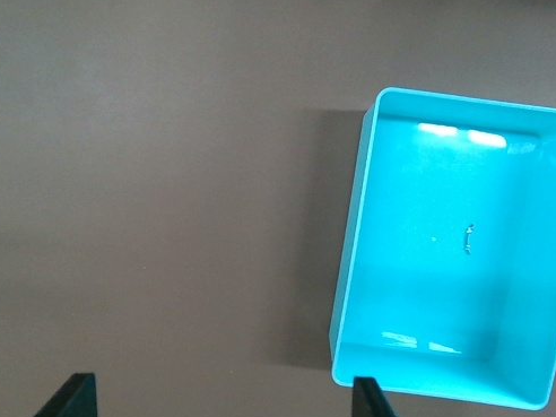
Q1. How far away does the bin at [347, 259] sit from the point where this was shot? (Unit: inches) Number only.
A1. 20

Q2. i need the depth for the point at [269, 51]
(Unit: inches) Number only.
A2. 21

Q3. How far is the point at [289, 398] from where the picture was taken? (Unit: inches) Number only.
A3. 23

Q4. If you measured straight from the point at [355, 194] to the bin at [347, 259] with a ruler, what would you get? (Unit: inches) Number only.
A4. 3

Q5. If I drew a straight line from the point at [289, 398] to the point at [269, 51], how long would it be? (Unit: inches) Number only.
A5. 18

